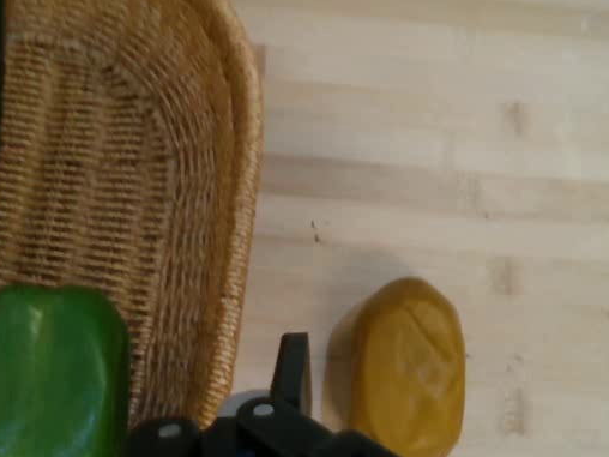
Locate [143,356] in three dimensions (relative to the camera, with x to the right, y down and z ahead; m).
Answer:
(-0.077, 0.062, 0.353)

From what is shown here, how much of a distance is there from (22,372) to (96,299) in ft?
0.14

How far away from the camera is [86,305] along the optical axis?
308 mm

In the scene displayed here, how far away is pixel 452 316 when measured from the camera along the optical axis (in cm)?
33.0

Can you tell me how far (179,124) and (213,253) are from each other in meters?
0.09

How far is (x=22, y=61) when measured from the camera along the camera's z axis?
1.318ft

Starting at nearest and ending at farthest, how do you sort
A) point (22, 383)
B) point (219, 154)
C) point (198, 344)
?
point (22, 383) < point (198, 344) < point (219, 154)

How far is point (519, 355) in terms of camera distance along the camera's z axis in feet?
1.21

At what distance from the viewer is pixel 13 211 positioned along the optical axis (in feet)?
1.23

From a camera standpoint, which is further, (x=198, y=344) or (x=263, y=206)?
(x=263, y=206)

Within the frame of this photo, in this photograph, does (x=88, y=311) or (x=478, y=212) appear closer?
(x=88, y=311)

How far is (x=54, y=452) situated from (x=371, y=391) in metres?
0.13

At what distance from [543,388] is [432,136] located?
149 millimetres

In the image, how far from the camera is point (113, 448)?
29.9 centimetres

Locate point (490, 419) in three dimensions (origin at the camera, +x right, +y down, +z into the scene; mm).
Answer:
(92, 94, 356)

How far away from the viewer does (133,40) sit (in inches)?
15.73

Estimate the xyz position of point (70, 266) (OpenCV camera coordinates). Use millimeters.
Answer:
(-116, 19, 366)

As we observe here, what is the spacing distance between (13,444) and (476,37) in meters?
0.33

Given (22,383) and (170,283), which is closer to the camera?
(22,383)

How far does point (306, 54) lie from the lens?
1.395ft

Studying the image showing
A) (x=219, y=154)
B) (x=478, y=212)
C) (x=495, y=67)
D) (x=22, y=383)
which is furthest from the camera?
(x=495, y=67)

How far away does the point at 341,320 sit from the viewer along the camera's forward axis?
0.37 metres

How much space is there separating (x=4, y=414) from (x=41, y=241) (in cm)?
10.6
